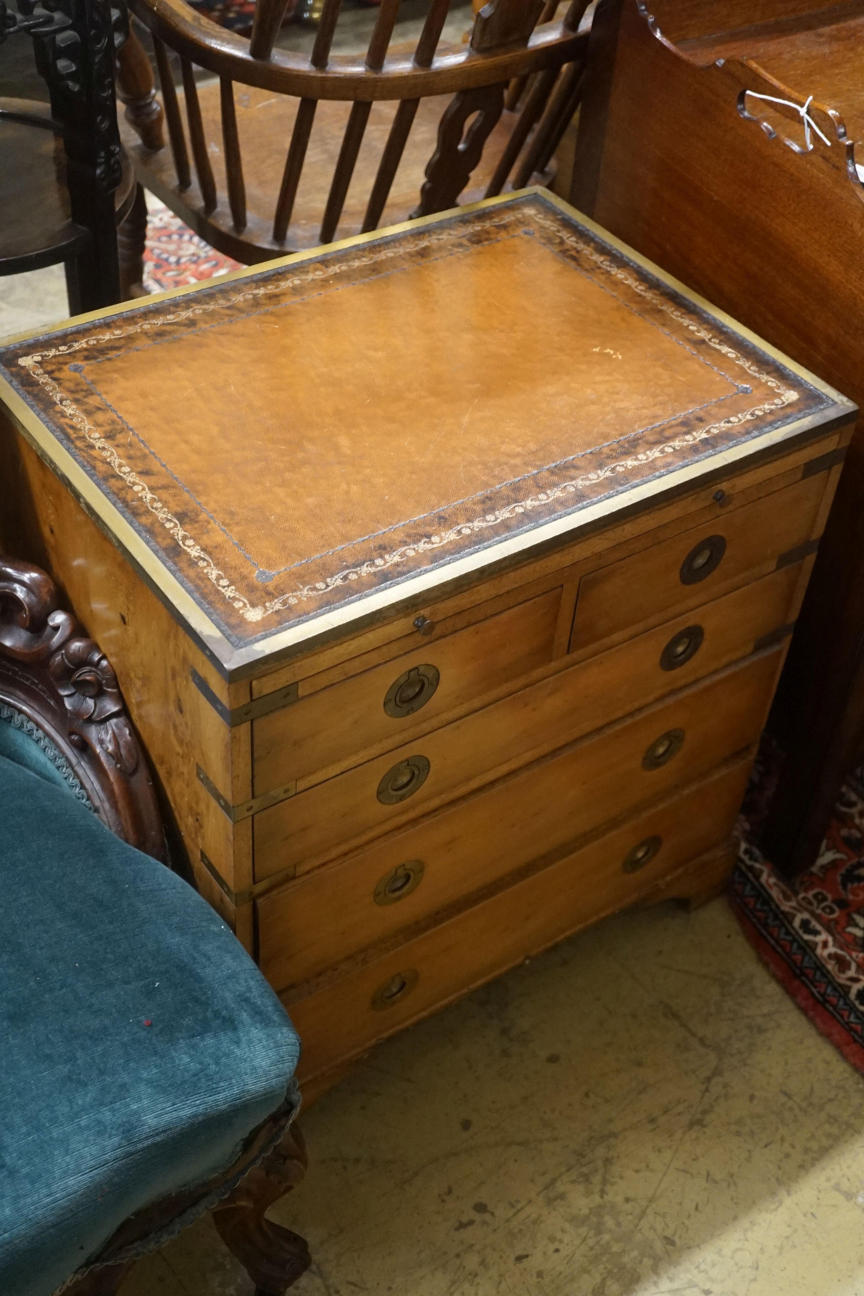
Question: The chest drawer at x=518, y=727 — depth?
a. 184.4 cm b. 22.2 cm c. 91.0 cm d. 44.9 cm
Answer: a

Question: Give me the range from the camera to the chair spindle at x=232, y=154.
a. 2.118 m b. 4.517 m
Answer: a

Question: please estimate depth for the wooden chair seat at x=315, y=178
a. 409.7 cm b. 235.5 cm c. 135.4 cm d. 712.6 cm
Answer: b

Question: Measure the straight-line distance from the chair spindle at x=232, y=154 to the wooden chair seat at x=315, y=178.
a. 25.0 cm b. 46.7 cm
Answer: a

